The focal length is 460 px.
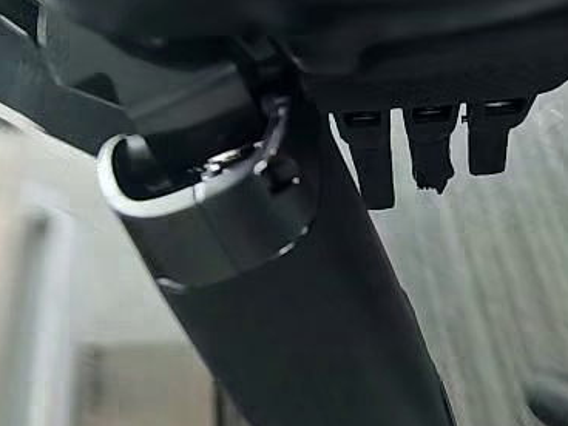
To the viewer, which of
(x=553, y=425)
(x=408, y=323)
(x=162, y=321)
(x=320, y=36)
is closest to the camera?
(x=320, y=36)

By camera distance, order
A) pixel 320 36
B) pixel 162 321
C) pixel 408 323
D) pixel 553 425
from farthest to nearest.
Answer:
pixel 553 425 → pixel 162 321 → pixel 408 323 → pixel 320 36

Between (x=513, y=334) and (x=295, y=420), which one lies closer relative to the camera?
(x=295, y=420)

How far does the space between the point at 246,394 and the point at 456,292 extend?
594 millimetres

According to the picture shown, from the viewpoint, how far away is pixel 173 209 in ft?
0.177

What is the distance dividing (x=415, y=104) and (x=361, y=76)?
0.078 feet

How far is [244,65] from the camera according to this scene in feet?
0.177

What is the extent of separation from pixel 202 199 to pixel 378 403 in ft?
0.146

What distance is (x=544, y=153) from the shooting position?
1.970ft

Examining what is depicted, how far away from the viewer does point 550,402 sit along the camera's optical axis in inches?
19.22

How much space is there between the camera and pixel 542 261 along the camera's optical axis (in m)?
0.551

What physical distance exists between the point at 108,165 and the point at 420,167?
4.25 inches

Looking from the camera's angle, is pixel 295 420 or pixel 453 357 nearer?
pixel 295 420

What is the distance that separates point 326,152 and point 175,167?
1.9 cm

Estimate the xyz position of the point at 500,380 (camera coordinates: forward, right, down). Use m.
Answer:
(0.532, 0.268, 0.209)

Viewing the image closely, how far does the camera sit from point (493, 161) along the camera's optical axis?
0.141m

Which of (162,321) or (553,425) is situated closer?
(162,321)

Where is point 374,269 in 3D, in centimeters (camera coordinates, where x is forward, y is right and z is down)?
(6.8, 1.4, 0.9)

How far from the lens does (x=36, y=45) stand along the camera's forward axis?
0.340m

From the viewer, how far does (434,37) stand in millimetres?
49

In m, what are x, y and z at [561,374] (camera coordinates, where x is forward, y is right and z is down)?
(0.494, 0.326, 0.191)

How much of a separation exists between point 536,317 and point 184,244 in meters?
0.590

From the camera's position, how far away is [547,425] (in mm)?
485
